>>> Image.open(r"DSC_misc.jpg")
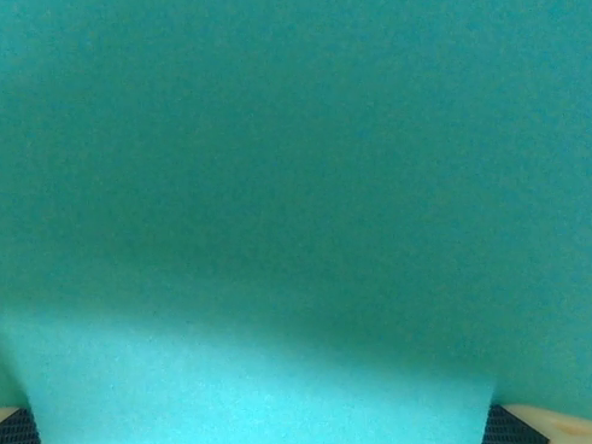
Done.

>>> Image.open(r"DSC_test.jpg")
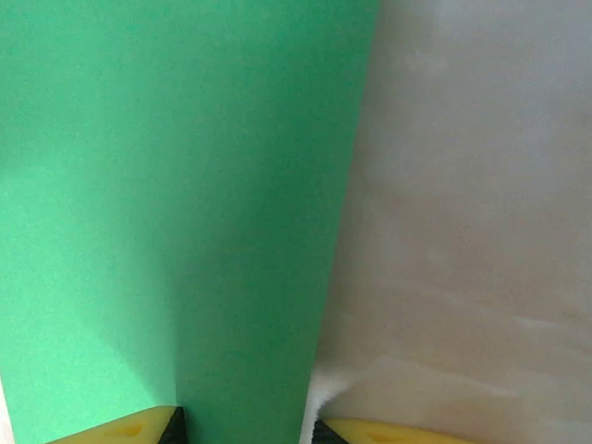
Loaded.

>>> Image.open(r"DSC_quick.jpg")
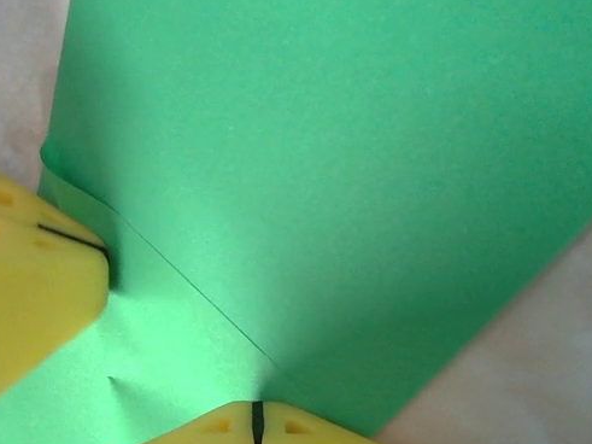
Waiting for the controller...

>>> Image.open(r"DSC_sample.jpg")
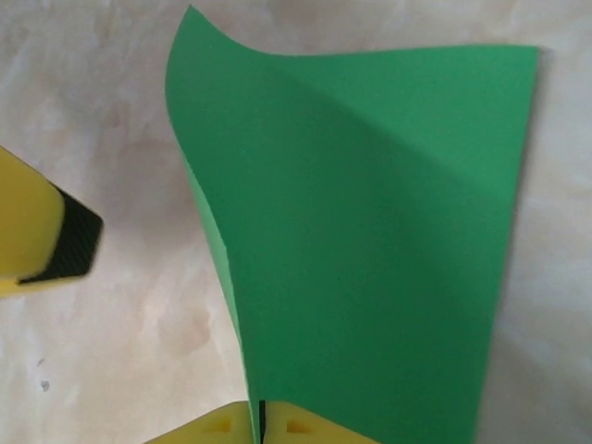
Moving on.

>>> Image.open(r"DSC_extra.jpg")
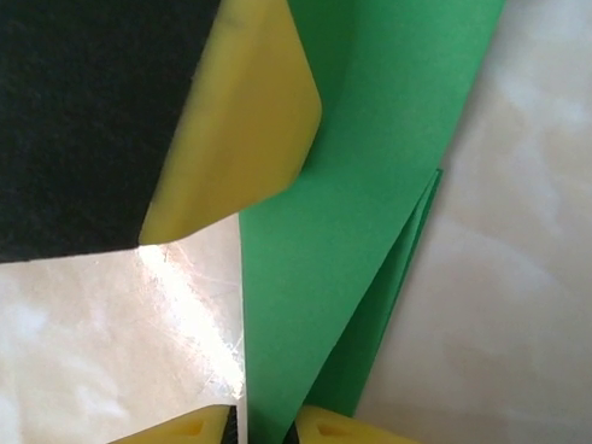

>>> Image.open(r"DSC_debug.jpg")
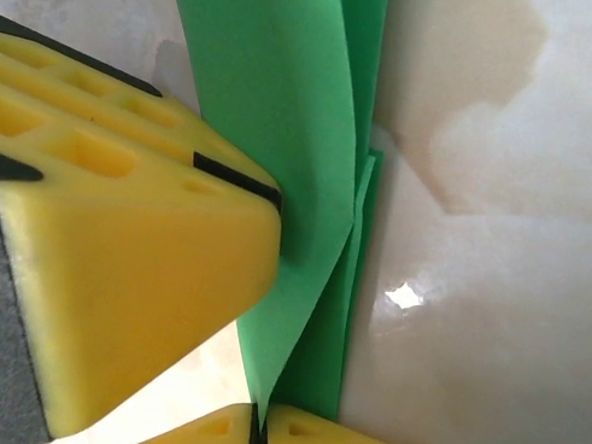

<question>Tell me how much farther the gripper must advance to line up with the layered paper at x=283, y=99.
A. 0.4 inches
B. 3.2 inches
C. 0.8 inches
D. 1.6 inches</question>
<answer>A. 0.4 inches</answer>
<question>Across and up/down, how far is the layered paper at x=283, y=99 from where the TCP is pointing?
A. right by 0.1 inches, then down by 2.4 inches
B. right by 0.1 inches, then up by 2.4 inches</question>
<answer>B. right by 0.1 inches, then up by 2.4 inches</answer>
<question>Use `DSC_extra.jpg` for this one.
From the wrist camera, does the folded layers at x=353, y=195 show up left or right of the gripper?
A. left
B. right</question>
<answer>B. right</answer>
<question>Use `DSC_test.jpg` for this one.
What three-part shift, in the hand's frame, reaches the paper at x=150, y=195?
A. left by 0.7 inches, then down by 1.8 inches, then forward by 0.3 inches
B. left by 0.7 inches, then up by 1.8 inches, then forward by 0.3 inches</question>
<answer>B. left by 0.7 inches, then up by 1.8 inches, then forward by 0.3 inches</answer>
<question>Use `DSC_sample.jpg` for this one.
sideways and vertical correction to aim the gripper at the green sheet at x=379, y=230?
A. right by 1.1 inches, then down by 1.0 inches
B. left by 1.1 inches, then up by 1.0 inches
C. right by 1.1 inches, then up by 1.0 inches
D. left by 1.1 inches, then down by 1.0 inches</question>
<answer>C. right by 1.1 inches, then up by 1.0 inches</answer>
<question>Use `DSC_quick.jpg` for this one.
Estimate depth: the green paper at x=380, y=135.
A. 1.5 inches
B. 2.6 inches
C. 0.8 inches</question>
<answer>B. 2.6 inches</answer>
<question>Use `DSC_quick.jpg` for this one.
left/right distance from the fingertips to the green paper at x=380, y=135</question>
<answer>right by 0.6 inches</answer>
